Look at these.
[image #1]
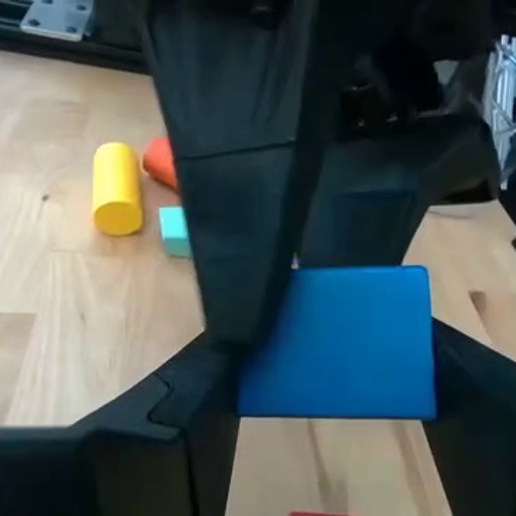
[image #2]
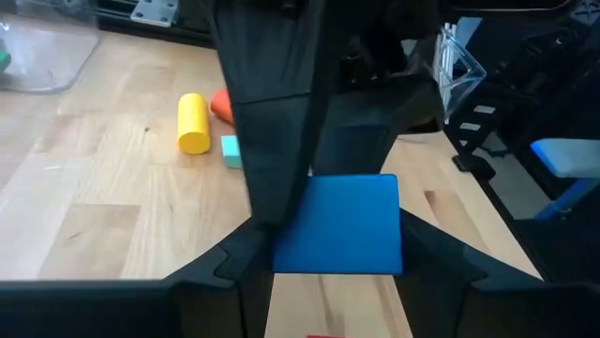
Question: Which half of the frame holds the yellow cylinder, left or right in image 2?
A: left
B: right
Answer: A

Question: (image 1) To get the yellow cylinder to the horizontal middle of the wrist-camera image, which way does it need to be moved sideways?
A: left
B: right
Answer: B

